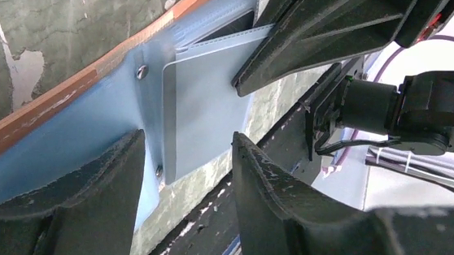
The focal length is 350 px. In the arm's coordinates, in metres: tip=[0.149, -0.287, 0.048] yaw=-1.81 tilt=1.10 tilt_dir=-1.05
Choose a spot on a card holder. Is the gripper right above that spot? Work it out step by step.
Card holder: at (120, 106)
Spot straight below the gripper: (158, 130)
Gap right in the picture ≈ -0.017 m
Gap up in the picture ≈ 0.013 m
Picture right, in the arm's axes = (cos(yaw), sin(yaw)) = (cos(-1.81), sin(-1.81)) = (-0.237, -0.972)
Picture up, in the arm's axes = (-sin(yaw), cos(yaw)) = (0.972, -0.237)
Move = gap right × picture right + gap up × picture up = -0.017 × (-0.237, -0.972) + 0.013 × (0.972, -0.237) = (0.017, 0.013) m
New position = tip + move = (0.149, -0.287) + (0.017, 0.013) = (0.166, -0.274) m
Length of the move = √(0.017² + 0.013²) = 0.021 m
Lined up (within 0.02 m)? 0.021 ≥ 0.02, so no
